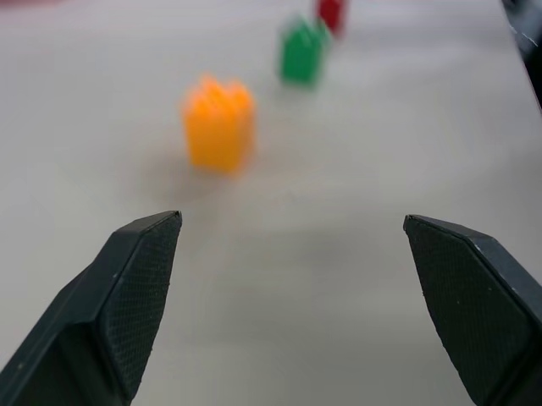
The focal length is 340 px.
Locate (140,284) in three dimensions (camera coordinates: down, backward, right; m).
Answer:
(0.017, -0.070, -0.027)

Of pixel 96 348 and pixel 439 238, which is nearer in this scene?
pixel 96 348

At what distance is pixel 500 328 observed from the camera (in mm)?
62

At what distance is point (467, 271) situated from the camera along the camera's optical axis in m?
0.071

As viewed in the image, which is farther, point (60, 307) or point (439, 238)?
point (439, 238)

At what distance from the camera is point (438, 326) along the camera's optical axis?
3.19 inches

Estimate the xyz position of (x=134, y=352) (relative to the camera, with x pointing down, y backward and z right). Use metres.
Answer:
(0.030, -0.067, -0.028)

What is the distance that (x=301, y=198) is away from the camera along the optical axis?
0.196 meters

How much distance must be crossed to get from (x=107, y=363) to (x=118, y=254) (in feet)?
0.067

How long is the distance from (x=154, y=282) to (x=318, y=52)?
24.9 centimetres

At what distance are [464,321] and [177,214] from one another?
7.9cm

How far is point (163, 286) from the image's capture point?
3.32 inches

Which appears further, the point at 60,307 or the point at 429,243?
the point at 429,243

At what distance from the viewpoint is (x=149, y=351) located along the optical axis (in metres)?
0.075

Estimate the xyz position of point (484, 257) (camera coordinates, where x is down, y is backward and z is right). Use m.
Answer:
(0.011, -0.068, 0.044)

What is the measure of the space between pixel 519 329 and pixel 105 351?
0.240 feet

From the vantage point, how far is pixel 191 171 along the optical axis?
21.0cm

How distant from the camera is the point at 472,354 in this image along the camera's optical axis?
68 millimetres

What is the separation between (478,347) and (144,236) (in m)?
0.074

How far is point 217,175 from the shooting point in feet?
0.684
